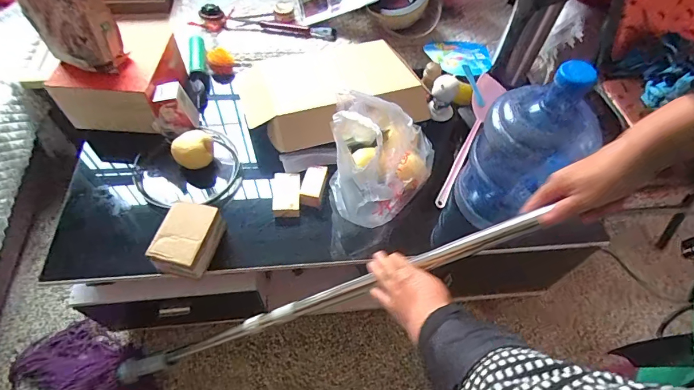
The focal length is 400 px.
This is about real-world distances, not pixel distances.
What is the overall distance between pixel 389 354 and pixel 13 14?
163.6 cm

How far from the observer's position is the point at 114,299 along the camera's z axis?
87.9cm

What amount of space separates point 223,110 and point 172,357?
0.657 metres

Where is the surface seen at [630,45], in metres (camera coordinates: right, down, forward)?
(0.765, -0.405, 1.073)

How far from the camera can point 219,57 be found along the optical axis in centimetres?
116.6

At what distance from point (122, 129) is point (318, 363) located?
0.794 metres

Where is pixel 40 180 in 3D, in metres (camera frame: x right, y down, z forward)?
(-0.982, -0.045, 1.274)

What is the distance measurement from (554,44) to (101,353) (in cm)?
156.5

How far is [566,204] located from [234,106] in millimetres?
948

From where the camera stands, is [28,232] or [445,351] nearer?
[445,351]

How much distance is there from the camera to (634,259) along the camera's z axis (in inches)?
50.78

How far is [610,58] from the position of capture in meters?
1.089

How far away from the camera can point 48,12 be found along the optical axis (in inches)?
34.13

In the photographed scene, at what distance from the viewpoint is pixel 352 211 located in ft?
2.751

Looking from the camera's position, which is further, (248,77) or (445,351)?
(248,77)

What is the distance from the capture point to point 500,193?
31.39 inches

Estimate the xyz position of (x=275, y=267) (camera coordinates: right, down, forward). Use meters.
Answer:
(-0.148, 0.151, 0.826)

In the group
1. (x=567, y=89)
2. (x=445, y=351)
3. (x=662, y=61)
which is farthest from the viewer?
(x=662, y=61)

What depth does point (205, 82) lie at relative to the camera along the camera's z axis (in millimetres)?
1108

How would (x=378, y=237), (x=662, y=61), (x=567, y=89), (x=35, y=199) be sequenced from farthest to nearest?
(x=35, y=199), (x=662, y=61), (x=378, y=237), (x=567, y=89)

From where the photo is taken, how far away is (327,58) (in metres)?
1.207

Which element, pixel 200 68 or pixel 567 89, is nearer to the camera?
pixel 567 89

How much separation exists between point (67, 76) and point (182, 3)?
606 mm
